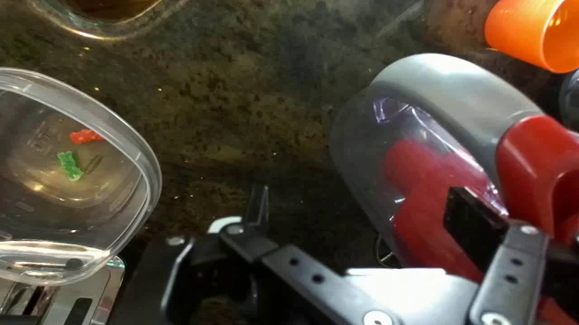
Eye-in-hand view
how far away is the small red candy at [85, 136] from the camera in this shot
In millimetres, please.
Around 309 millimetres.

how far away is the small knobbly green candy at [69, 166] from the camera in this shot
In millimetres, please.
Around 320 millimetres.

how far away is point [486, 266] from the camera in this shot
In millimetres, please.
Around 129 millimetres.

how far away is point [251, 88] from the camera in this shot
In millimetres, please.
Around 336 millimetres.

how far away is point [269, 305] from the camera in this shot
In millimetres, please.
Around 98 millimetres.

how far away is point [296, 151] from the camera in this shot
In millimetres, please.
Around 381 millimetres.

